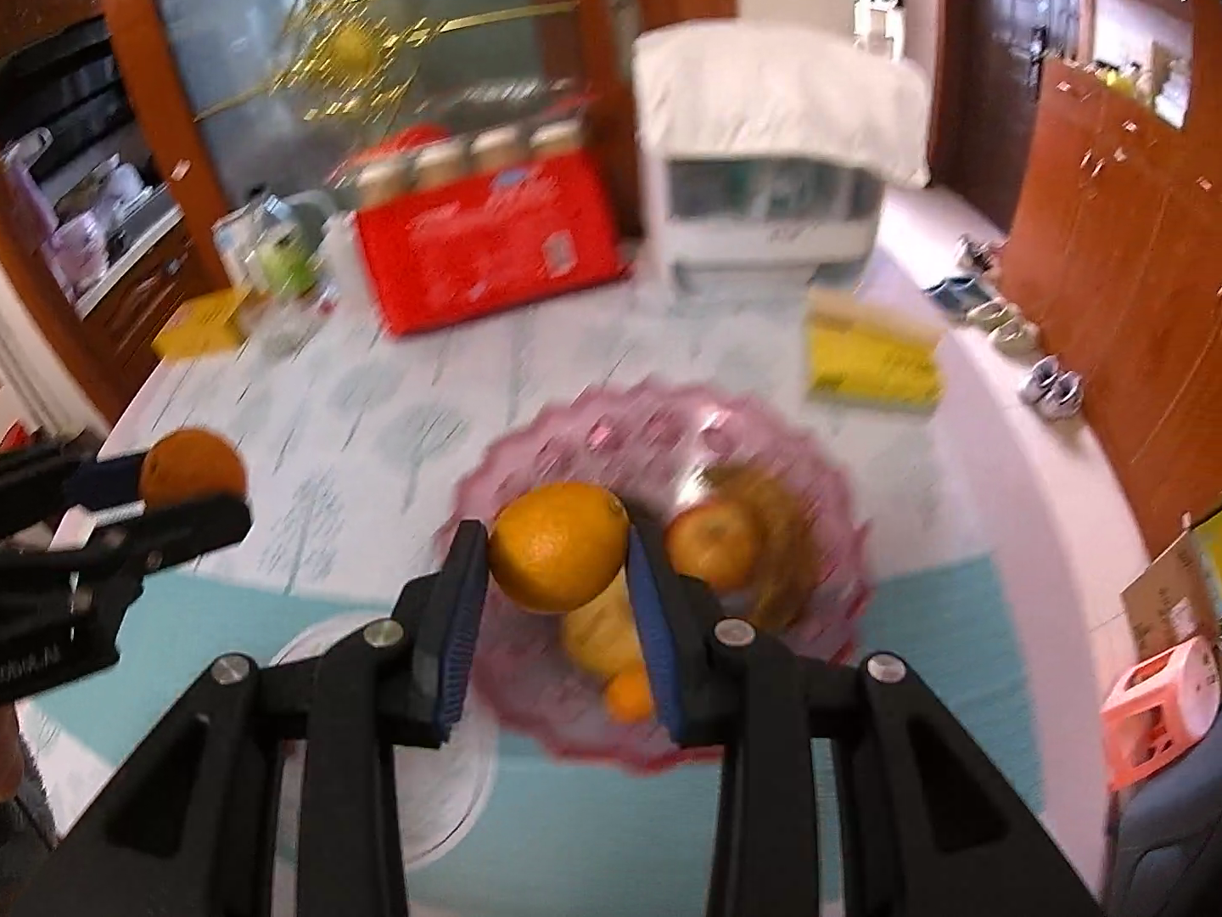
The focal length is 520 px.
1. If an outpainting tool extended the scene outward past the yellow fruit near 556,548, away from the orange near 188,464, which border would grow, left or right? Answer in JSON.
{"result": "right"}
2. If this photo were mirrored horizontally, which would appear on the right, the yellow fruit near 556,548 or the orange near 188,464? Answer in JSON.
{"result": "the orange"}
